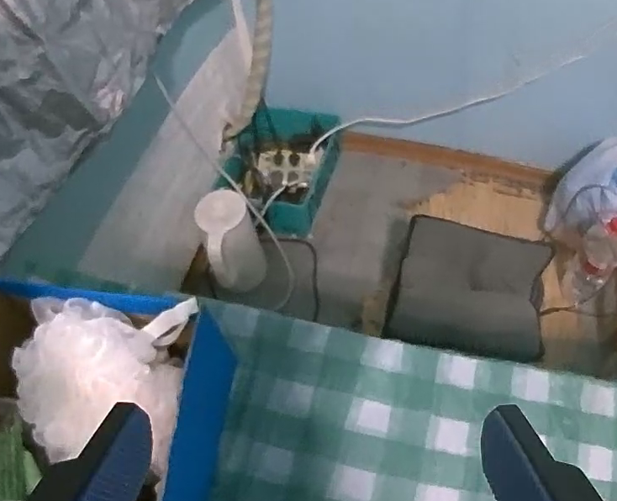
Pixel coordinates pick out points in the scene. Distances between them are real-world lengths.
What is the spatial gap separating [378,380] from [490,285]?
24.36 inches

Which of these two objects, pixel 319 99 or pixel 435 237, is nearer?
pixel 435 237

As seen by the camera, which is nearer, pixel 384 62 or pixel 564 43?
pixel 564 43

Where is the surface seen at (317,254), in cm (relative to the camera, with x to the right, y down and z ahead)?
(2.3, 1.0, 135.4)

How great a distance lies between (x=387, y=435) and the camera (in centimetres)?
40.2

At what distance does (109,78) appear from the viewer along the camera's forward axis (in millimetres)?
668

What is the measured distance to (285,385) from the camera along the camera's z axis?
43.5 cm

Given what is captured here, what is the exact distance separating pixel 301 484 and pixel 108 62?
2.017 feet

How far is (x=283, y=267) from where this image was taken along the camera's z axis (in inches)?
52.39

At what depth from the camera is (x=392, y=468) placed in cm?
38.6

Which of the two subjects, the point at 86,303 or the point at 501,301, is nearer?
the point at 86,303

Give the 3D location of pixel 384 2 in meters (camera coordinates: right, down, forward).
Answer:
(0.173, -0.577, 1.099)

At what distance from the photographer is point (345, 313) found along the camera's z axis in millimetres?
1251

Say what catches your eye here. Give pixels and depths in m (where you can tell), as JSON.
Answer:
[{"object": "white cylinder", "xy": [229, 237], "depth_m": 1.125}, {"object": "dark cushion", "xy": [466, 281], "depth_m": 0.981}, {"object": "white mesh bath pouf", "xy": [79, 371]}, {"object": "power strip", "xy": [288, 171], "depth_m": 1.390}]

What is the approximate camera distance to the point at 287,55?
51.51 inches

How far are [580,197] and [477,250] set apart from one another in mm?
388

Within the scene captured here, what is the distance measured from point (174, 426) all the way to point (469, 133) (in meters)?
1.236

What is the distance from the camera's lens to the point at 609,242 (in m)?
1.009
